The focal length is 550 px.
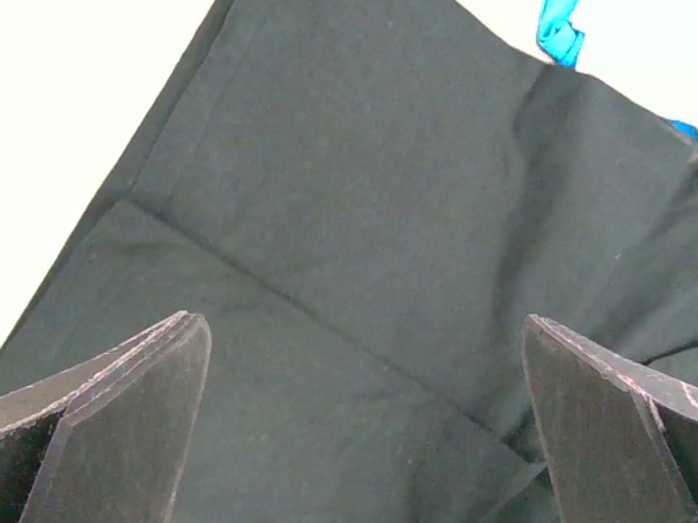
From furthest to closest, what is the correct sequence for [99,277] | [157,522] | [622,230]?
[622,230] → [99,277] → [157,522]

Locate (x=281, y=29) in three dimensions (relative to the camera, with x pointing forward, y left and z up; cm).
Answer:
(31.0, 3.8, 13.2)

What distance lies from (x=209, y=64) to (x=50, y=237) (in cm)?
12.1

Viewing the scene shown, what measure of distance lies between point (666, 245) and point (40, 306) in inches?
15.82

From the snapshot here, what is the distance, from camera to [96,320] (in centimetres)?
27.9

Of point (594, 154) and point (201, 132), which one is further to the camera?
point (594, 154)

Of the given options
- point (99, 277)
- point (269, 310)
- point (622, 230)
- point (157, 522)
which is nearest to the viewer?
point (157, 522)

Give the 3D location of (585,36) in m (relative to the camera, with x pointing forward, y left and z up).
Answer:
(0.355, -0.159, 0.151)

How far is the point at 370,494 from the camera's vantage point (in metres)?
0.33

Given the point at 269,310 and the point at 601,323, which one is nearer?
the point at 269,310

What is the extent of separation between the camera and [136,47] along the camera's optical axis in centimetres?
28.4

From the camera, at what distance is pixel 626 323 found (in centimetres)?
39.6

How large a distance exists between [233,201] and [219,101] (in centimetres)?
5.4

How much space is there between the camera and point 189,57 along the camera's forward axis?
293 mm

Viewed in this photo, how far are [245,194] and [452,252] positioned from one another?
13.5cm

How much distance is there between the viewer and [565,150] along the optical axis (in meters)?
0.35

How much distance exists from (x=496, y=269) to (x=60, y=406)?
1.022 ft

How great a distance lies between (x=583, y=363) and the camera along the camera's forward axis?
0.11 m

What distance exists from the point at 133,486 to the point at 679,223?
400mm

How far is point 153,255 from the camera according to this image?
0.29 metres

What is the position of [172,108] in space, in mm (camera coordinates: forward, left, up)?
(290, 93, 81)

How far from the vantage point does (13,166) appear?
26.6 centimetres
